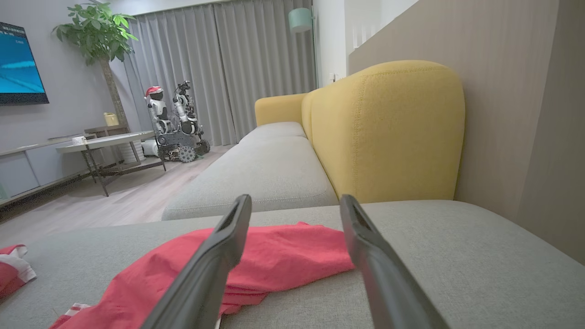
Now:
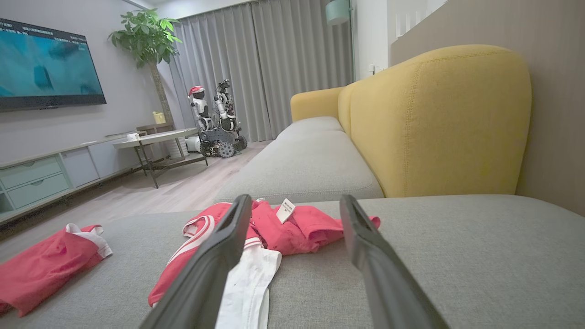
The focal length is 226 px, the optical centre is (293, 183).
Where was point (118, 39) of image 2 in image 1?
[64, 34]
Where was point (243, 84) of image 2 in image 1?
[206, 86]
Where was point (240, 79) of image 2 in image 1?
[202, 81]
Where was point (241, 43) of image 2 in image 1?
[203, 44]
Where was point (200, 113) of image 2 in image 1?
[158, 115]
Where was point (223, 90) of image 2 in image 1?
[183, 92]
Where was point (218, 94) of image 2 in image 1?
[177, 95]
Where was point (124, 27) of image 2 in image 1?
[72, 21]
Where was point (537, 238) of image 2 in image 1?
[465, 243]
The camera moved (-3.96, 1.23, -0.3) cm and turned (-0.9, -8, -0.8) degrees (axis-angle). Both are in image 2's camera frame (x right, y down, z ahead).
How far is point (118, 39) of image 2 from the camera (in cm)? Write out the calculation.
Match in image 1: (64, 34)
Lens distortion: too large to triangulate
Estimated depth ~ 268.3 cm
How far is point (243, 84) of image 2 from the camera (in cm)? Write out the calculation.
Match in image 1: (206, 86)
Lens distortion: small
Corrected for the turn = (206, 86) rotated by (0.9, 8, 0.8) degrees = (241, 85)
Shift in x = 241 - 243 = -2 px, too small to triangulate
Estimated depth ~ 367.6 cm
